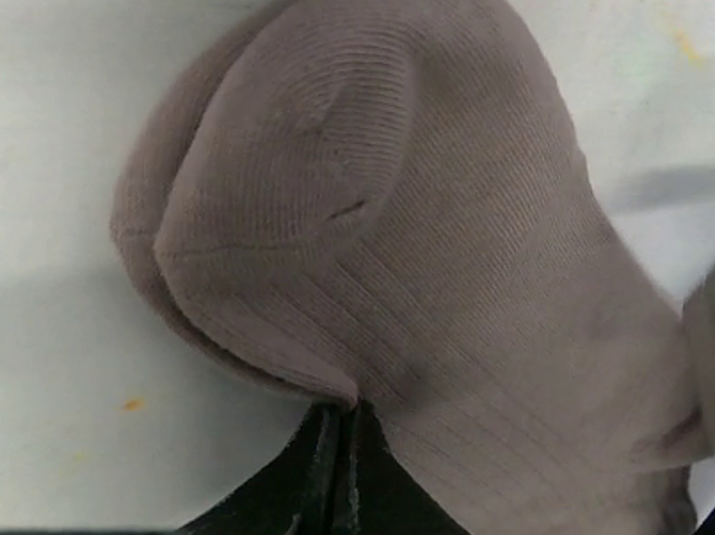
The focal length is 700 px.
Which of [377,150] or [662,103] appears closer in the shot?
[377,150]

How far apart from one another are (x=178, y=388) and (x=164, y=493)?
2.4 centimetres

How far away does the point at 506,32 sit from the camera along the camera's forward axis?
0.128 meters

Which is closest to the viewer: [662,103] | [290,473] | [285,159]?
[290,473]

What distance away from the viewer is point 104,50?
0.107 metres

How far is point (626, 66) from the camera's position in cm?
15.2

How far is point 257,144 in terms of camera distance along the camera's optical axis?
0.115 meters

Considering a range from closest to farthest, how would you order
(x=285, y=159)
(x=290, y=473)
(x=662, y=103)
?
(x=290, y=473) < (x=285, y=159) < (x=662, y=103)

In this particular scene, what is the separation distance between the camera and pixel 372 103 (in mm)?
122

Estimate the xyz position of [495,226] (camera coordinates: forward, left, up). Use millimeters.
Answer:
(146, -29, 8)

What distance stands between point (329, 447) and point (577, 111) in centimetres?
9.0

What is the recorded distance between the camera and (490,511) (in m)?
0.184

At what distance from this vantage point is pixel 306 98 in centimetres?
11.6

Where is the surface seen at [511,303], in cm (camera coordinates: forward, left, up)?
(15.7, -3.5, -0.8)

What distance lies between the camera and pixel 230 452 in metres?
0.142

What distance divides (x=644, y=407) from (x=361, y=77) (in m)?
0.127

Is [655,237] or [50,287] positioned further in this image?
[655,237]

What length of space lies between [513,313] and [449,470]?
0.044m

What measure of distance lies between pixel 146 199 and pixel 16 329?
1.21 inches

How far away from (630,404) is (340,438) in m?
0.106

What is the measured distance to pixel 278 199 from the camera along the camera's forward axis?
12.1 centimetres

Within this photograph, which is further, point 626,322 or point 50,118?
point 626,322

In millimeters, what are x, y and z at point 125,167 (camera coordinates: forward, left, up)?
(113, 37, 16)
